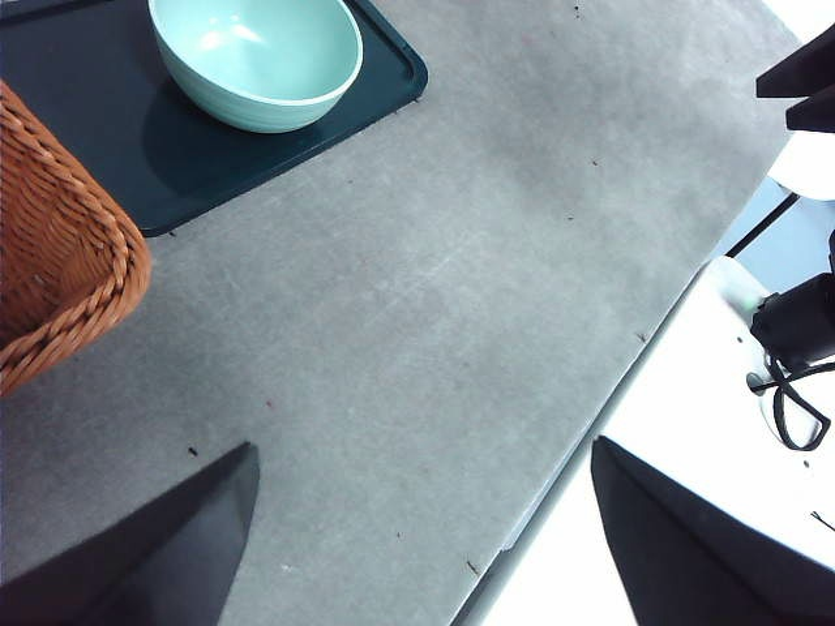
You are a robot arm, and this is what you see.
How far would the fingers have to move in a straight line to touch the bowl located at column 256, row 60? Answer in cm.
I estimate 36.2 centimetres.
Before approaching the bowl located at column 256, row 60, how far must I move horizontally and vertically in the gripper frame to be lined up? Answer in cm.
It's 11.6 centimetres to the left and 9.1 centimetres up.
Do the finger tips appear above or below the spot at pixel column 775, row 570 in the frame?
The finger tips appear above the spot at pixel column 775, row 570 in the frame.
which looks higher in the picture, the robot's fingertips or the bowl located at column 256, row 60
In the picture, the bowl located at column 256, row 60 appears higher than the robot's fingertips.
